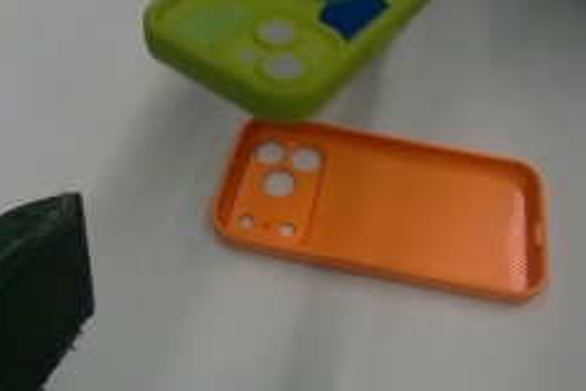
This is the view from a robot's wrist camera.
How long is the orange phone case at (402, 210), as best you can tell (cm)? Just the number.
15.4
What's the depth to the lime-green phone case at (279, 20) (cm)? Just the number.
19.2
